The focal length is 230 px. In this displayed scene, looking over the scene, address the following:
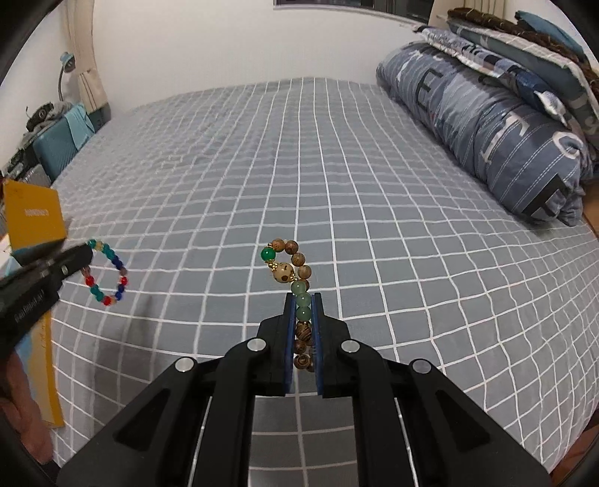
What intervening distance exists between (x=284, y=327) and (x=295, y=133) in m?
0.588

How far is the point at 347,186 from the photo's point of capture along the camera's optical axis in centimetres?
39.8

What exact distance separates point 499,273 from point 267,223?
1.163 feet

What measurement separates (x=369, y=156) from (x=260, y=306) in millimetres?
413

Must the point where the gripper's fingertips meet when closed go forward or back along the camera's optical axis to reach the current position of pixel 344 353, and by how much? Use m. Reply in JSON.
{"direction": "back", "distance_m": 0.063}

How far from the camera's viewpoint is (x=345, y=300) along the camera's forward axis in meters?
0.240

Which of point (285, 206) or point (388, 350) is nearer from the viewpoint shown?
point (388, 350)

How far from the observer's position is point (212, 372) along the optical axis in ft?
0.203

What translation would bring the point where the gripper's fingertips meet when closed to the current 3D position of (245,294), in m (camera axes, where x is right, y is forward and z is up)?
(-0.068, 0.116, -0.020)

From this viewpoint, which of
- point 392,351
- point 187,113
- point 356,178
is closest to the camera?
point 392,351

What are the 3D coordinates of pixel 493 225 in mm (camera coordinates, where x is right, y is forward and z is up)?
(348, 322, 34)

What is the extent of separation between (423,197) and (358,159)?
170 millimetres

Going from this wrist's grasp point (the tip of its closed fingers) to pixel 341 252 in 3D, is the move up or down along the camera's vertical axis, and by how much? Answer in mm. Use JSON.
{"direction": "up", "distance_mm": 25}

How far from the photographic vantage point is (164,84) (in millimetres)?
759

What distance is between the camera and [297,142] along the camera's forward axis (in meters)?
0.535

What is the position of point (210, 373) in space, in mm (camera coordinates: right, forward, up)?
(-31, 61, -42)

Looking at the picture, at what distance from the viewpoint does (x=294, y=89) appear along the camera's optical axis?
769mm

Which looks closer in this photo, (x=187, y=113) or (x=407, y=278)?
(x=407, y=278)

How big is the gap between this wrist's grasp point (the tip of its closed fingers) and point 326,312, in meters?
0.111

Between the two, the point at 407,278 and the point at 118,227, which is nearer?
the point at 407,278

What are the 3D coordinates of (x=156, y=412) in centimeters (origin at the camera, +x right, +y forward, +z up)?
(-4.0, 3.9, -4.5)

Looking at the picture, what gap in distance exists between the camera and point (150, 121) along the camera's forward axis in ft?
2.257

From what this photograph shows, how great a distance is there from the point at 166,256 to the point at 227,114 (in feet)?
2.044

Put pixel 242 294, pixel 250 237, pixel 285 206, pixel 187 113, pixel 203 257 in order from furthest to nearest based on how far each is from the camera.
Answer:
1. pixel 187 113
2. pixel 285 206
3. pixel 250 237
4. pixel 203 257
5. pixel 242 294

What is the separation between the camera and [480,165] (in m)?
0.410

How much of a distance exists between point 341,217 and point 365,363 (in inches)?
11.37

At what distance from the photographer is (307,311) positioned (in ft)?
0.348
